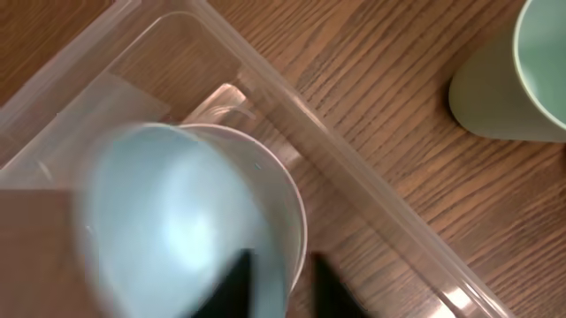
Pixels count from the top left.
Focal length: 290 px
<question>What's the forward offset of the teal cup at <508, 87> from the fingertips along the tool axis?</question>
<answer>2.1 inches.</answer>
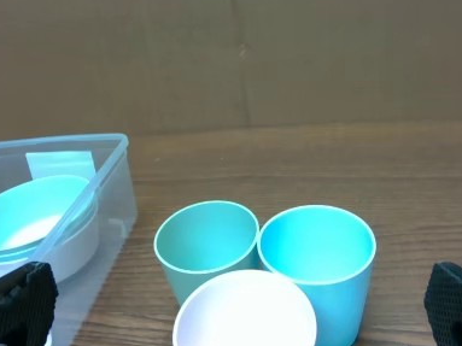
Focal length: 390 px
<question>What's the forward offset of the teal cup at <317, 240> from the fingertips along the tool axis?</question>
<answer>6.5 inches.</answer>
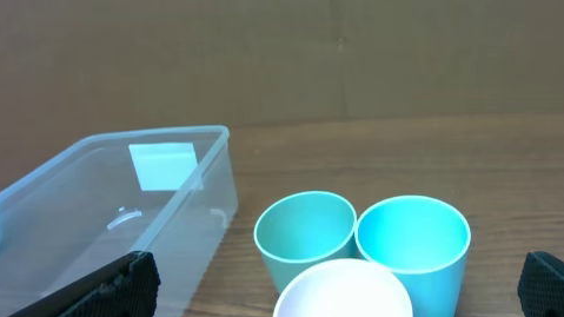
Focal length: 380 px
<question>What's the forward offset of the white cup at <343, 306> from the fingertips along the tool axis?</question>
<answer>3.5 inches.</answer>
